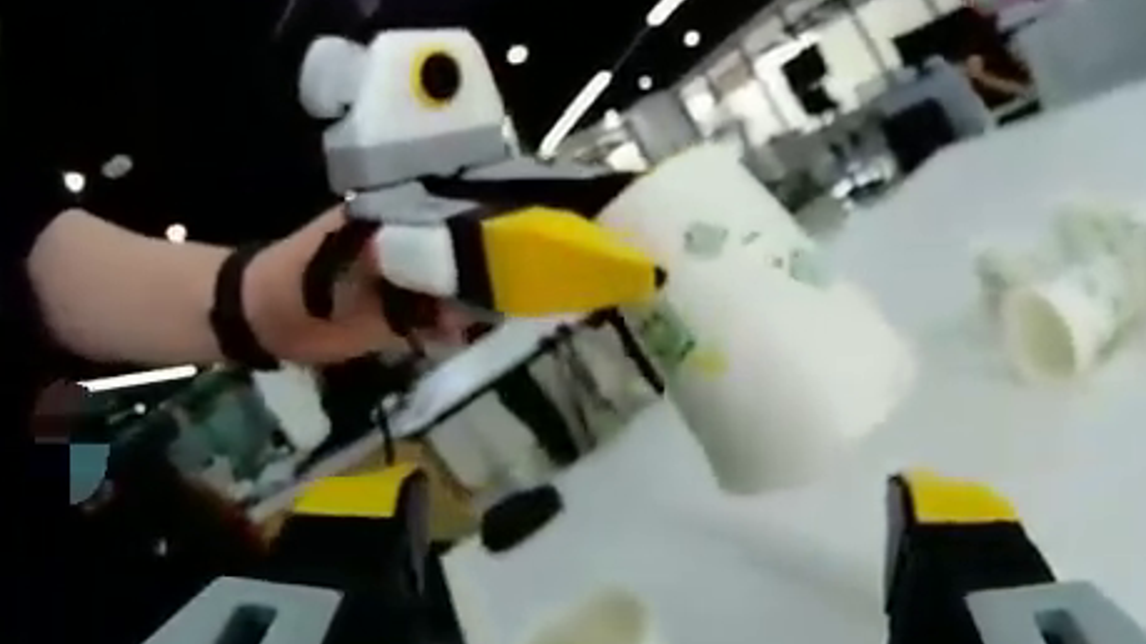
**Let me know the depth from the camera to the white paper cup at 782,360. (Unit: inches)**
It's about 5.1 in away.

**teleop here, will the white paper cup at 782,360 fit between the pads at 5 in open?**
Yes

